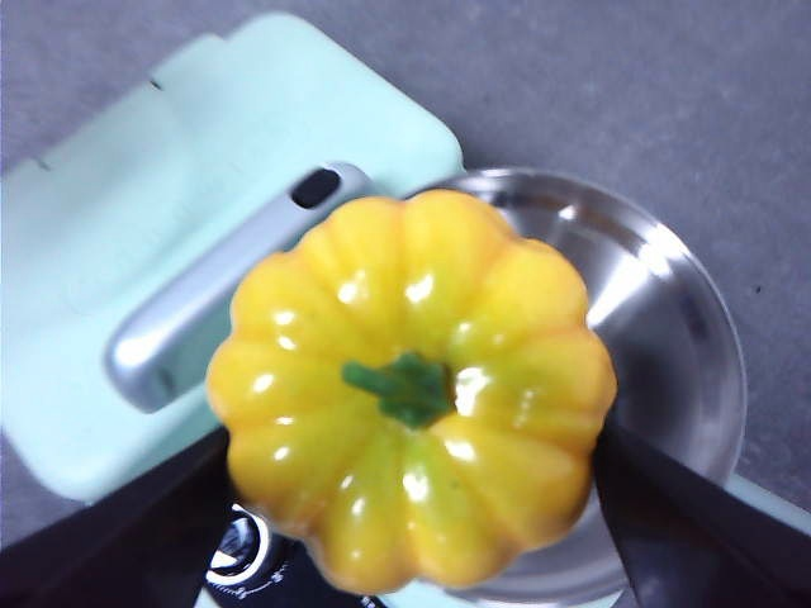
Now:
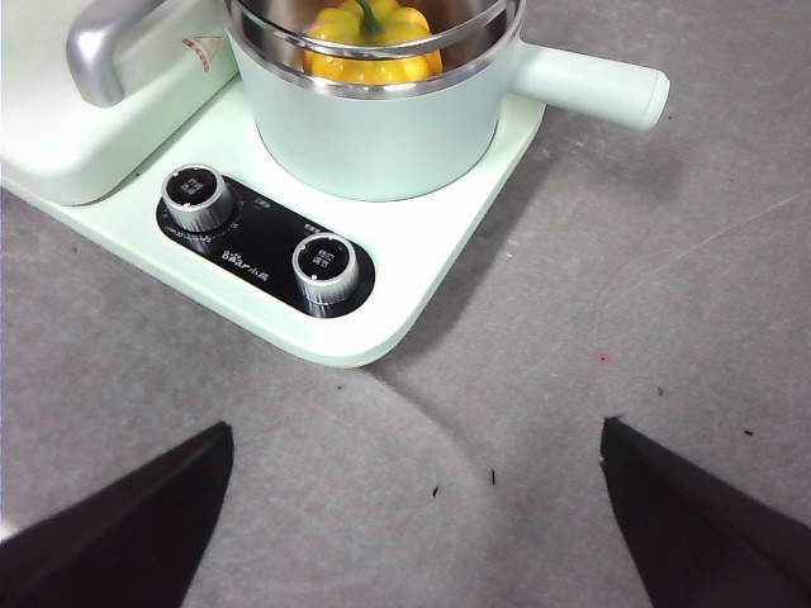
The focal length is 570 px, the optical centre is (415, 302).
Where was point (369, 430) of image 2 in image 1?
out of view
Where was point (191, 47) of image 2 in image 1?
hidden
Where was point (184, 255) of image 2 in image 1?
out of view
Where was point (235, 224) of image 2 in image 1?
[276, 575]
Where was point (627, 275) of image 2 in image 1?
out of view
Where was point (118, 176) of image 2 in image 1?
hidden
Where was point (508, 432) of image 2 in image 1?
out of view
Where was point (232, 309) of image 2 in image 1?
out of view
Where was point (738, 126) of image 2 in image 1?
out of view
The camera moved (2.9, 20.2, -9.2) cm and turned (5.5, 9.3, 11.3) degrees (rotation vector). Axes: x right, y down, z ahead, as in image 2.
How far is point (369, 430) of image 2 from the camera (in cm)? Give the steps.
Match in image 1: out of view, so can't triangulate
Depth by eye ~ 32.9 cm
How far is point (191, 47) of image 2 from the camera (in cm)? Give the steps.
Match in image 1: hidden, so can't triangulate
Depth by eye ~ 34.2 cm
